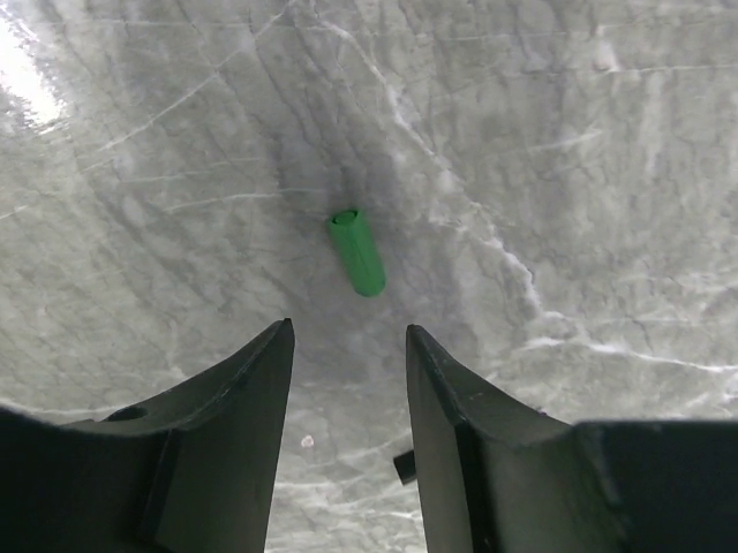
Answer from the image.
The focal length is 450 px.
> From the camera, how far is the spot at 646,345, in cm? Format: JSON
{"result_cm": 23.4}
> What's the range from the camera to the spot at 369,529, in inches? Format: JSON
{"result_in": 10.1}
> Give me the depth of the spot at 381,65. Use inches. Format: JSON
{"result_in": 5.3}
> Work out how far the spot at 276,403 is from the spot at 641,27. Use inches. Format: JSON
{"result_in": 6.6}
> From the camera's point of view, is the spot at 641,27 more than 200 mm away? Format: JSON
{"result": false}
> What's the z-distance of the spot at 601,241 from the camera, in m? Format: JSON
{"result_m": 0.190}
